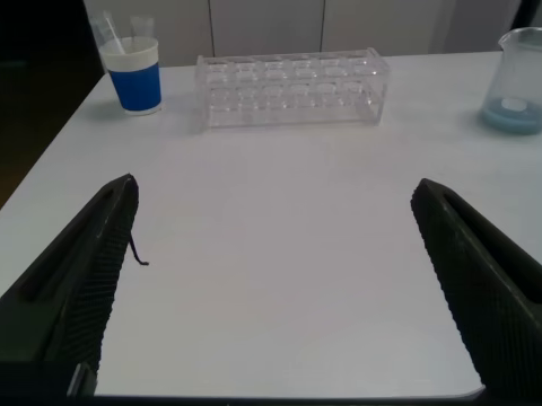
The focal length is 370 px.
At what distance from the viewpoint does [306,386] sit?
24.1cm

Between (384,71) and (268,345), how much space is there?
14.01 inches

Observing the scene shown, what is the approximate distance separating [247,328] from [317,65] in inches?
14.10

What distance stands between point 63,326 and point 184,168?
1.187ft

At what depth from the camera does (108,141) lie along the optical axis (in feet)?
1.529

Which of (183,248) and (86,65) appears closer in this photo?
(183,248)

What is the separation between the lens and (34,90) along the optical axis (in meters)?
2.461

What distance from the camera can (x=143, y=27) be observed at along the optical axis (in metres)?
0.480

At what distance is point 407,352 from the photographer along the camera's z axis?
0.852ft

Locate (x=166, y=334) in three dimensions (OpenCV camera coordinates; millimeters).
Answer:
(-78, 98, 265)

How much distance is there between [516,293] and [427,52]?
4.006ft

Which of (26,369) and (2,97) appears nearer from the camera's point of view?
(26,369)

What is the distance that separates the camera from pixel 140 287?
296mm

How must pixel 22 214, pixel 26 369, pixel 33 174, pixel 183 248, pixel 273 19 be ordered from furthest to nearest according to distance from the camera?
pixel 273 19 > pixel 33 174 > pixel 22 214 > pixel 183 248 > pixel 26 369

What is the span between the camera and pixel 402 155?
0.440 metres

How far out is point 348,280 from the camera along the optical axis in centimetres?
30.4

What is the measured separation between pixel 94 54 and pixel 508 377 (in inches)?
138.33

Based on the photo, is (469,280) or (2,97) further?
(2,97)

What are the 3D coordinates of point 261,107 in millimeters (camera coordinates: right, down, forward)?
(-14, -125, 480)

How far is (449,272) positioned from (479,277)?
12 millimetres

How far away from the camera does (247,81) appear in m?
0.459

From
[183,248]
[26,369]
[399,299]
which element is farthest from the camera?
[183,248]

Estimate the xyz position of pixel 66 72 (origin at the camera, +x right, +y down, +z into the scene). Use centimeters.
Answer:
(-158.6, -101.0, 268.0)
